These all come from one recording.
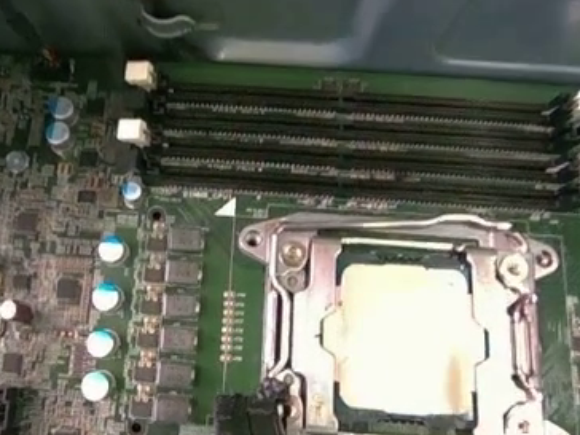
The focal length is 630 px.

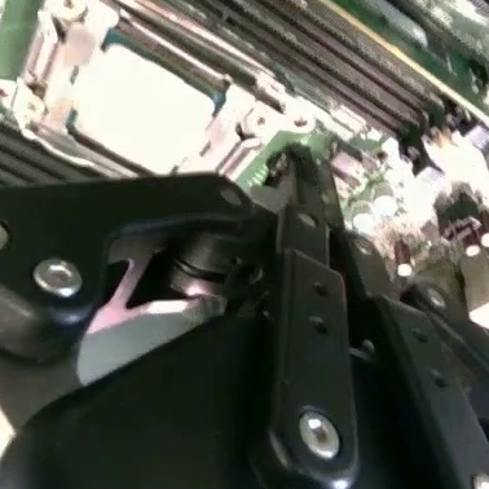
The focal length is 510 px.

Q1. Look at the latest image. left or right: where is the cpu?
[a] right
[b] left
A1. [b]

